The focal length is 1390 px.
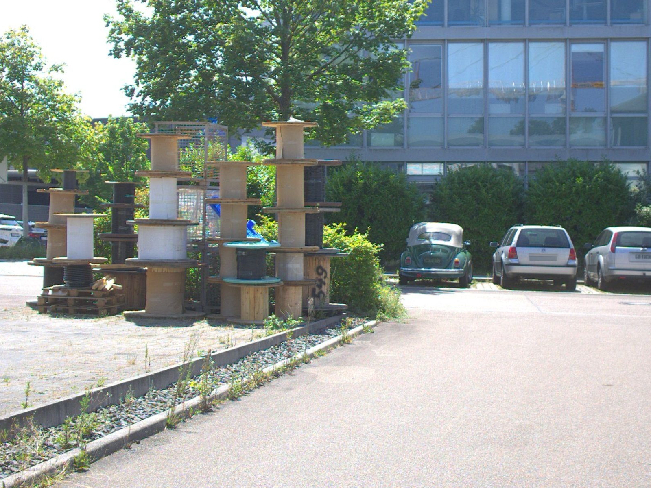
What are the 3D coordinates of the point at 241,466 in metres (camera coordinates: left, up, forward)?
(0.55, -1.45, 9.14)

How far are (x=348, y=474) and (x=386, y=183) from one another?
29.3 metres

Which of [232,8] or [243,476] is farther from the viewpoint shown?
[232,8]

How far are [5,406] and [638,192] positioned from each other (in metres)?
29.3

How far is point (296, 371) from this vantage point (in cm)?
1428

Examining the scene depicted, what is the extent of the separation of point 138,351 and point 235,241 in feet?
15.8

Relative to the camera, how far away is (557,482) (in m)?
8.47

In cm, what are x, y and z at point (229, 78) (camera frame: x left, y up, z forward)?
(209, 359, 3038)

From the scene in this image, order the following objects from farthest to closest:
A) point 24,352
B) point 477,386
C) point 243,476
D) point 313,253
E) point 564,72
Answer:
point 564,72 > point 313,253 > point 24,352 > point 477,386 > point 243,476

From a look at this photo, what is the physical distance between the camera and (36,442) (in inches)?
348

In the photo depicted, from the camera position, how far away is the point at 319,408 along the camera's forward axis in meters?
12.0

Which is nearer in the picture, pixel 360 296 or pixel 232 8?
pixel 360 296

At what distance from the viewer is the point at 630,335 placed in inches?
775

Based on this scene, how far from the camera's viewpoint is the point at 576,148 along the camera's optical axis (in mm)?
41371

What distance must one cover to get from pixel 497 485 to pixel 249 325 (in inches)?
427

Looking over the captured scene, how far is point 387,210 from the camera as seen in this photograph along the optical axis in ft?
123

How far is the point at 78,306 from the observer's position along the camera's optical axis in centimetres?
2014

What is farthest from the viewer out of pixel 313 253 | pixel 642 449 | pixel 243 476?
pixel 313 253

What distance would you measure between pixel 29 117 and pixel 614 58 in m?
17.7

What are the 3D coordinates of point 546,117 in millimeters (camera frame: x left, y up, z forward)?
(-6588, 3746, 41661)

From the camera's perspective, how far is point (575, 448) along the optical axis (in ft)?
32.2

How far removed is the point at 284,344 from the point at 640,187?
2326 cm

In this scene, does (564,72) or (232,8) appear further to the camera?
(564,72)
